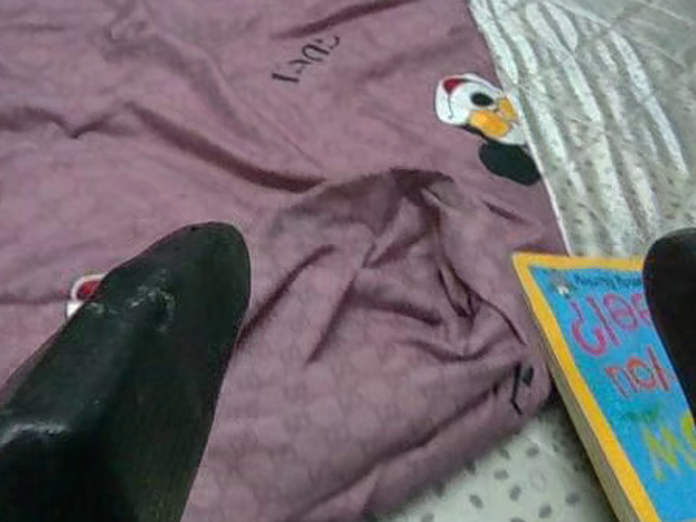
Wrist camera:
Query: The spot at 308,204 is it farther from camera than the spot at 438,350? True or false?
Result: true
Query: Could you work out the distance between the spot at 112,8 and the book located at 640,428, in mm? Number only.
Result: 521
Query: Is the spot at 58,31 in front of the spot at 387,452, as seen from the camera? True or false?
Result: false
